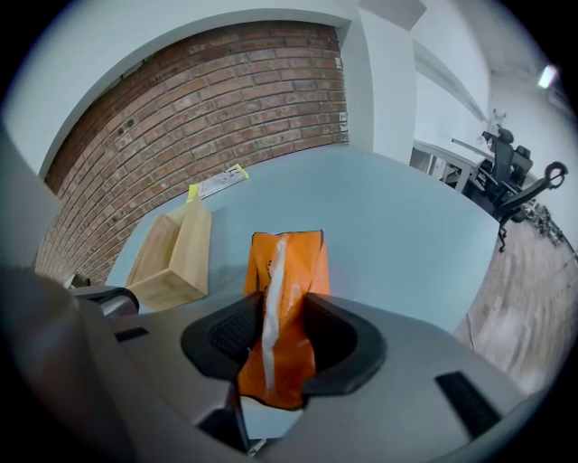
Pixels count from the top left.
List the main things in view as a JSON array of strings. ["orange packet", "gripper", "wooden box", "table", "brick wall", "office chair", "yellow and white item"]
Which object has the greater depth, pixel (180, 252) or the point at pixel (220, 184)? point at pixel (220, 184)
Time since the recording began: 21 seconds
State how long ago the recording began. 21 seconds
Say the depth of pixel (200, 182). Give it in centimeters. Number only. 60.6
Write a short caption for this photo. Gripper holding an orange packet over a table
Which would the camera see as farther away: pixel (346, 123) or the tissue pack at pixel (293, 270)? pixel (346, 123)
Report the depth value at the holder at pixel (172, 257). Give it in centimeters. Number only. 14.1
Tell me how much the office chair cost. Can't tell from the photo.
